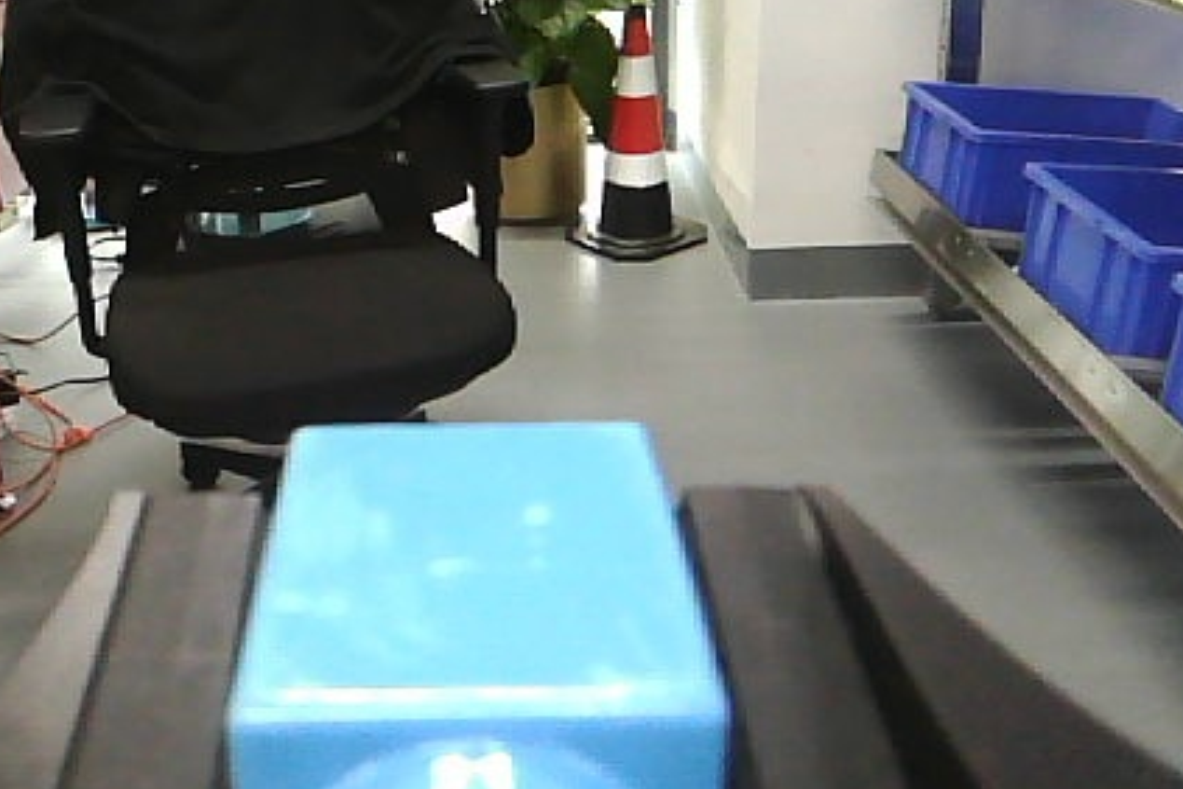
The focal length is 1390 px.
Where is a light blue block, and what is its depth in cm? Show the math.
Position in the image: (482, 709)
Opposite edges: (239, 677), (717, 677)
Size in pixels = 717 - 239 = 478 px
Physical size ≈ 2.8 cm
Depth = focal length * physical size / size in pixels = 1390 * 2.8 / 478 = 8.1 cm
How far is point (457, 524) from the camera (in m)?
0.09
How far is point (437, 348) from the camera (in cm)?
161.7
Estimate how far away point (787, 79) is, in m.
2.51
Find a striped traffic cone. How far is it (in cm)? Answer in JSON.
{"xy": [639, 230], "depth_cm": 291.8}
